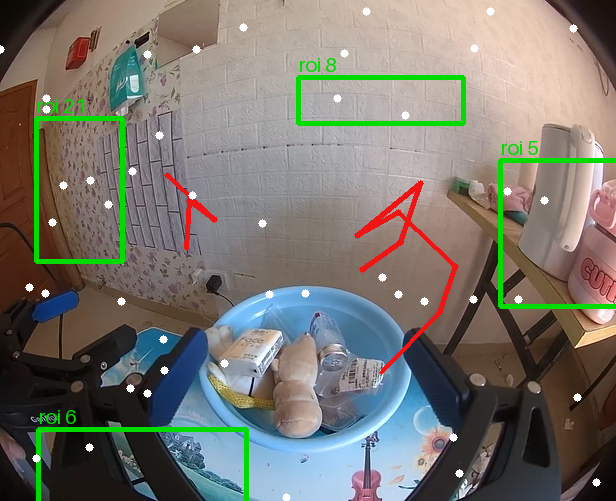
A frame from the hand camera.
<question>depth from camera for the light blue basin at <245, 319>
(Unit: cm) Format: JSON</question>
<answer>{"estimate_cm": 33.4}</answer>
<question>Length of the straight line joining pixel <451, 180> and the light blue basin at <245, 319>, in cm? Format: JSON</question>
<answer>{"estimate_cm": 66.1}</answer>
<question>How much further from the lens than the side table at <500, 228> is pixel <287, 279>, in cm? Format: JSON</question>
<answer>{"estimate_cm": 53.3}</answer>
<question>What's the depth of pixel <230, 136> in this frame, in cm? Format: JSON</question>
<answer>{"estimate_cm": 65.0}</answer>
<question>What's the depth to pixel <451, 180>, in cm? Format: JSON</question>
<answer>{"estimate_cm": 57.5}</answer>
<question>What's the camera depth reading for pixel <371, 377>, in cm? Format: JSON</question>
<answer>{"estimate_cm": 21.0}</answer>
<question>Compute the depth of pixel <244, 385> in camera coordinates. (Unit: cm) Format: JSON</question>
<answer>{"estimate_cm": 22.2}</answer>
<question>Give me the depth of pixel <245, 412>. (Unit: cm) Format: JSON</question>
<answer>{"estimate_cm": 22.0}</answer>
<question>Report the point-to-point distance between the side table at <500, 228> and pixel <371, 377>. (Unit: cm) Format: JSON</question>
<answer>{"estimate_cm": 38.8}</answer>
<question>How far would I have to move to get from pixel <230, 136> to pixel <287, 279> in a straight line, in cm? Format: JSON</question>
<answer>{"estimate_cm": 54.4}</answer>
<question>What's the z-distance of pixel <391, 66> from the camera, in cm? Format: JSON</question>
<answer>{"estimate_cm": 45.3}</answer>
